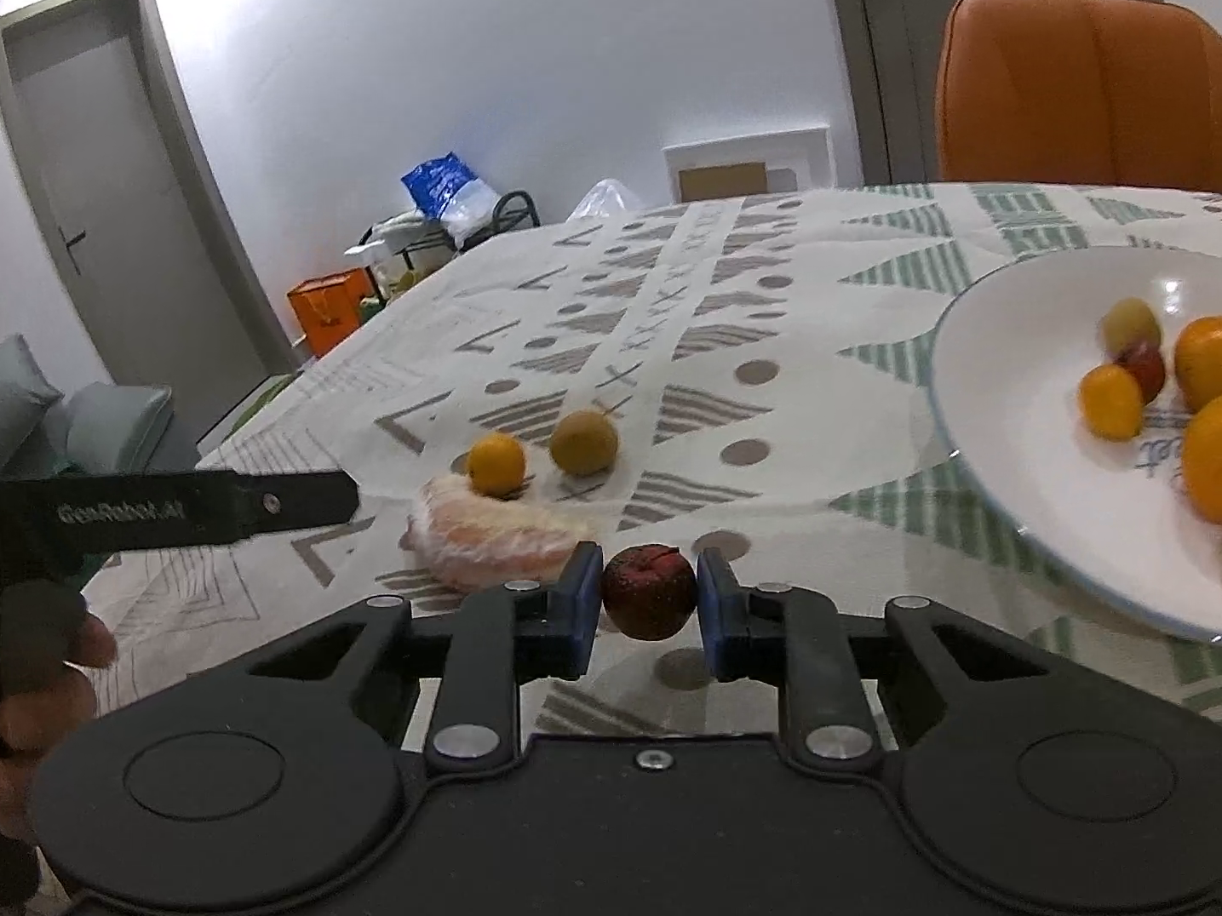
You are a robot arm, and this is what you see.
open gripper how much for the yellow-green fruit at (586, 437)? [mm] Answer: 27 millimeters
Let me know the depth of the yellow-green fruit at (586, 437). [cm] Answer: 24.2 centimeters
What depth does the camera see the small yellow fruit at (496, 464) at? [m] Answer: 0.244 meters
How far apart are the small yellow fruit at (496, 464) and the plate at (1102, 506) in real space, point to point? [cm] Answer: 21.8 centimeters
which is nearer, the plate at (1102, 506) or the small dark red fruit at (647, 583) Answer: the small dark red fruit
